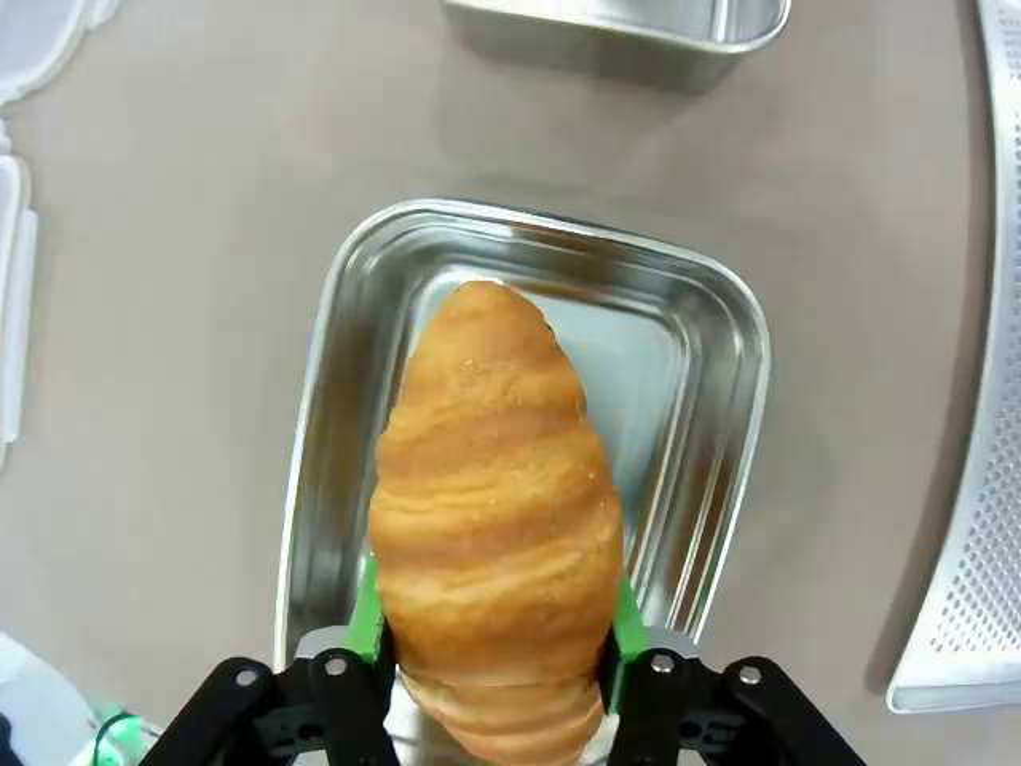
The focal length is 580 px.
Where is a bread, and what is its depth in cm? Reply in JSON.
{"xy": [496, 511], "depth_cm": 10.5}
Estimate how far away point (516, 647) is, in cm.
10.5
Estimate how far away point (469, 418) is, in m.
0.108
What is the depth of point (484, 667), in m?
0.107
